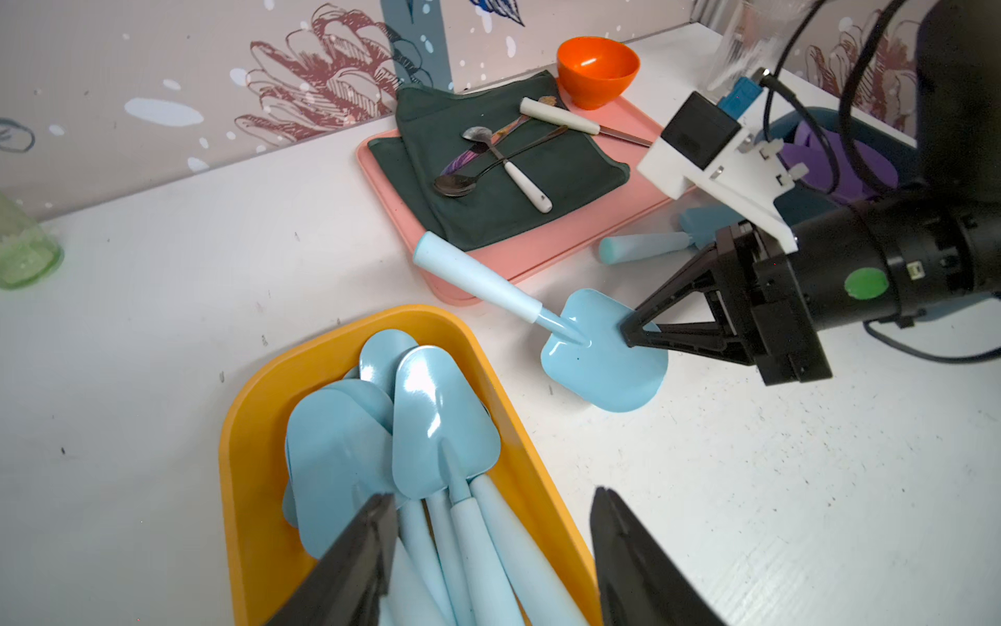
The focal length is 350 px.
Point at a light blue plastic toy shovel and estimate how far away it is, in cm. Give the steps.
Pixel: (610, 372)
Edge pixels: (423, 236), (659, 387)
Apparent size = √((659 − 423)² + (387 − 236)²) = 280 px
Actual size ≈ 20.1 cm
Depth = focal length × actual size / apparent size = 350 × 20.1 / 280 = 25.1 cm
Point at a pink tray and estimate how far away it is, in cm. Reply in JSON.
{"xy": [523, 255], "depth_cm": 36.7}
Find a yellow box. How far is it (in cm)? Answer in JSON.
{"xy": [272, 564], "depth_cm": 19.7}
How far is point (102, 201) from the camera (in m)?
0.42
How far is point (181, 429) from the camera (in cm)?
27.1
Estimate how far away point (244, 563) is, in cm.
17.9
